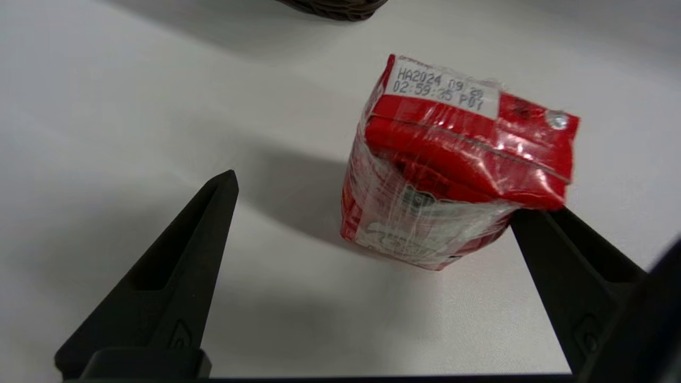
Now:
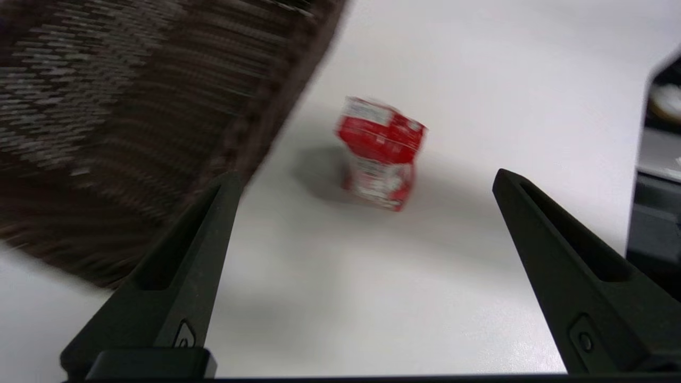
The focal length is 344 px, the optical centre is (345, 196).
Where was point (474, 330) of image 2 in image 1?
out of view
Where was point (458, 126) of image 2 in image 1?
out of view
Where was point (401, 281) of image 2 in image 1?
[601, 86]
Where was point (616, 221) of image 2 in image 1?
out of view
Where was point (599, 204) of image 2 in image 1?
out of view
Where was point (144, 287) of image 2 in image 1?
on the gripper
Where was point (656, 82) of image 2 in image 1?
out of view
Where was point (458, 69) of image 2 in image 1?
out of view
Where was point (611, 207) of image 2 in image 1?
out of view
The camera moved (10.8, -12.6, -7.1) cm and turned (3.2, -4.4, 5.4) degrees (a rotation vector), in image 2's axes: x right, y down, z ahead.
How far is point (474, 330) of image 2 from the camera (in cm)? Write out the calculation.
Match in image 1: out of view, so can't triangulate
Depth ≈ 23.3 cm
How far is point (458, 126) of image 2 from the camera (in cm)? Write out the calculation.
Match in image 1: out of view, so can't triangulate
Depth ≈ 29.0 cm
